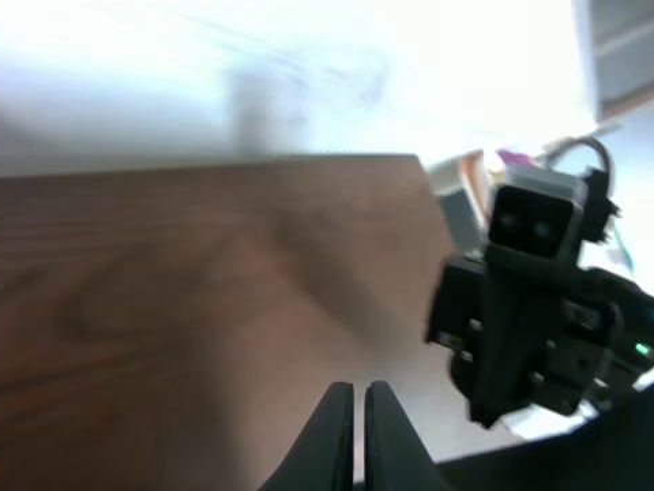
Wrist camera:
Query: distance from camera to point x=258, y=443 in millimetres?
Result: 393 millimeters
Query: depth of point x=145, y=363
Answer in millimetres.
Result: 340 millimeters
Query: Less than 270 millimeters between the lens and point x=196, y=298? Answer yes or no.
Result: No
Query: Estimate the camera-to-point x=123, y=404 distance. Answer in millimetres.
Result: 318 millimeters
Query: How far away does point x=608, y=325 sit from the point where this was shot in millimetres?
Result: 231 millimeters
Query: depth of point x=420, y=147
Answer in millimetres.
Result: 942 millimeters
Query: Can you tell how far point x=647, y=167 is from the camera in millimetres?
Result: 1554 millimeters
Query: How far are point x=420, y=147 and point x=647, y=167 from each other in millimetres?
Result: 1167 millimeters
